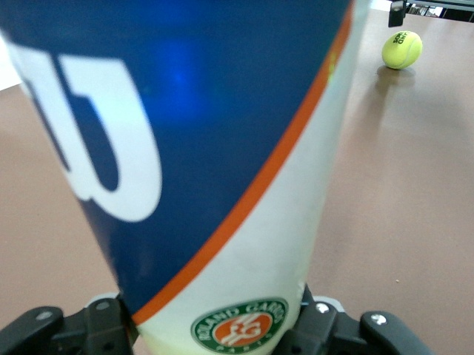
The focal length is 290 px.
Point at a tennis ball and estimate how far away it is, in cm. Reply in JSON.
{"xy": [402, 48], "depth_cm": 54.6}
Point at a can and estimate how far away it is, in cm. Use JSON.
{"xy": [191, 114], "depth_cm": 5.1}
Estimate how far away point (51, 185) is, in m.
0.292
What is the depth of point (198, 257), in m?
0.069
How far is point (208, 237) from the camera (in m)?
0.066
